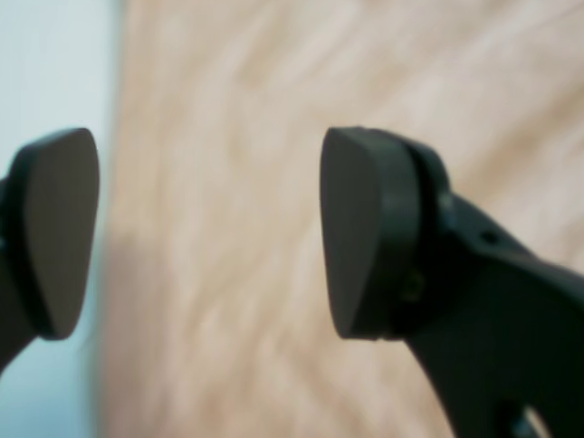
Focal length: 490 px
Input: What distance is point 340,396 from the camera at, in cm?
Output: 19 cm
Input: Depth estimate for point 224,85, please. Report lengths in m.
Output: 0.23 m
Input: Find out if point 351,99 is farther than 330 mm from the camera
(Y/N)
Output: N
